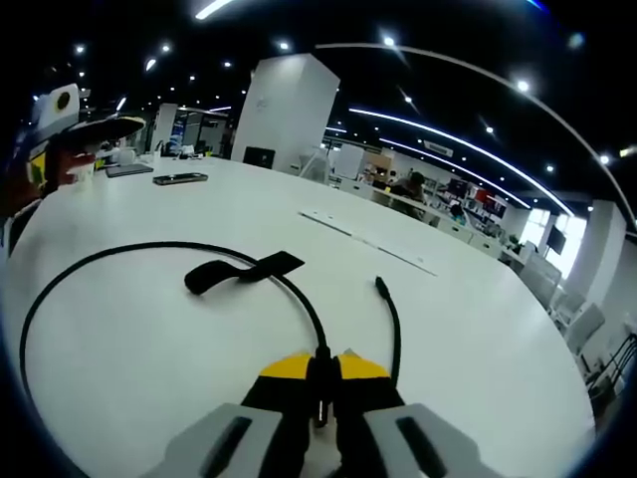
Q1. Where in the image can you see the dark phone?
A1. [180, 177]

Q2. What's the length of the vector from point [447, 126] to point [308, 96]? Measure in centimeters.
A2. approx 328.7 centimetres

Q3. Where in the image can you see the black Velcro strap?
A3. [239, 272]

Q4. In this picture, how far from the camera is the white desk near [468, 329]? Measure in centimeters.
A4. 19.8 centimetres, roughly.

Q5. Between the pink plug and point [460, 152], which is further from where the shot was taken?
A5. This image doesn't seem to have a pink plug in it.

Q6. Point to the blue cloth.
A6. There isn't a blue cloth in this view.

